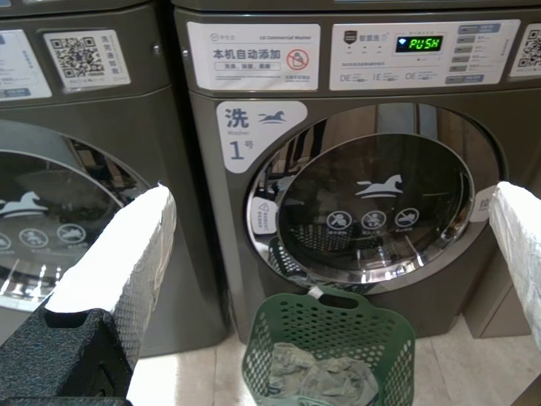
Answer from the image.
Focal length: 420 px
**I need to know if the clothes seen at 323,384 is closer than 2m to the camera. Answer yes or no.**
Yes

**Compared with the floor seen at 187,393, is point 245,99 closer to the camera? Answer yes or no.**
Yes

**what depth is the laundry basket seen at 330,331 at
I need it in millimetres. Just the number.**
1131

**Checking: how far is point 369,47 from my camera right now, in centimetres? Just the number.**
62.5

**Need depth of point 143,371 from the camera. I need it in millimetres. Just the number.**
1261

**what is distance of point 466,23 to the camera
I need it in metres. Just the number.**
0.602

